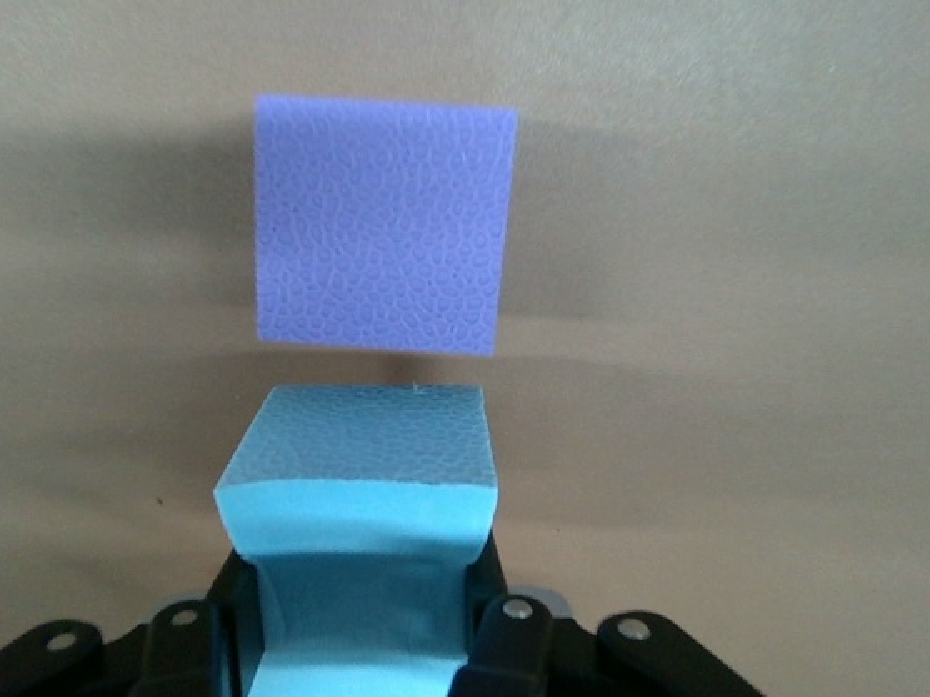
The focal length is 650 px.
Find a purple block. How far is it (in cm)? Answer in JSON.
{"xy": [382, 199], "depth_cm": 14.7}
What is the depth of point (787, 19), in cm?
18.4
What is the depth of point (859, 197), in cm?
19.9
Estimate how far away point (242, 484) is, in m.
0.130
